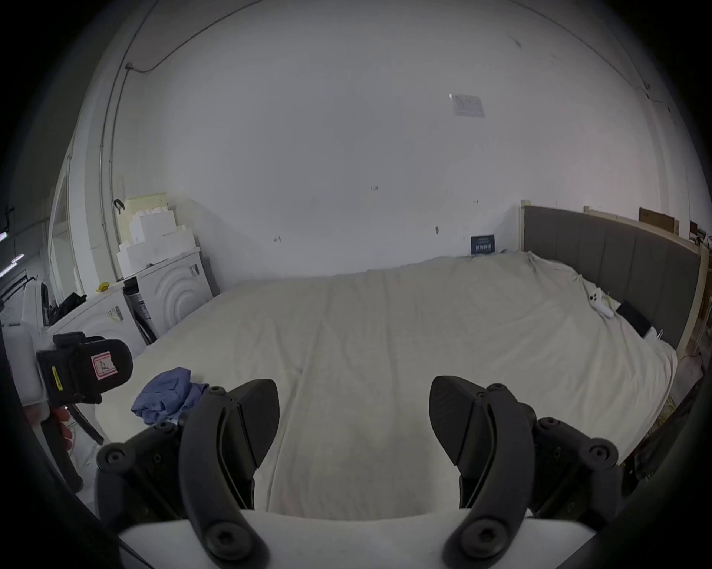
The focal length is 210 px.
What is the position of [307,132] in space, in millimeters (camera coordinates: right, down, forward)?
(-286, -895, 1012)

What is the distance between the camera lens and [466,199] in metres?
1.09

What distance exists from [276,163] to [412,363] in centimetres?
127.7

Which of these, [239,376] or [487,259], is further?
[487,259]

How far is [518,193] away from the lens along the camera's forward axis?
1023 mm

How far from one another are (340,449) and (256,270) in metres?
1.31

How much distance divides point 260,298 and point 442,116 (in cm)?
145.9

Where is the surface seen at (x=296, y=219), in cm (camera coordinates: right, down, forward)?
(-36.5, -39.6, 121.2)

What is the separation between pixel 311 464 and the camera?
0.27 metres

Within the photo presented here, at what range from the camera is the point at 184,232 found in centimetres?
112.3

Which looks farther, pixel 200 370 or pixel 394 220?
pixel 394 220

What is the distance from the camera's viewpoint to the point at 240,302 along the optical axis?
3.245 feet

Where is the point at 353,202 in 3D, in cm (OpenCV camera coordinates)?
(-1.5, -47.5, 115.5)

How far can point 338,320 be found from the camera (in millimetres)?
700

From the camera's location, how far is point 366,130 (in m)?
0.99

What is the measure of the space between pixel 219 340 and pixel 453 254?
1305mm

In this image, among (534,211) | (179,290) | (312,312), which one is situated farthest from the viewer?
(179,290)

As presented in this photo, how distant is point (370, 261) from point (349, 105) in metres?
0.97

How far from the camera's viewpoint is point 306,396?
0.41 metres

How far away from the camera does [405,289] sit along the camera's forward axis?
0.86m

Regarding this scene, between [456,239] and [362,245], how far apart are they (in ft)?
1.91

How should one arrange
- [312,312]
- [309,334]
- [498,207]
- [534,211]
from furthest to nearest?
[498,207] → [534,211] → [312,312] → [309,334]
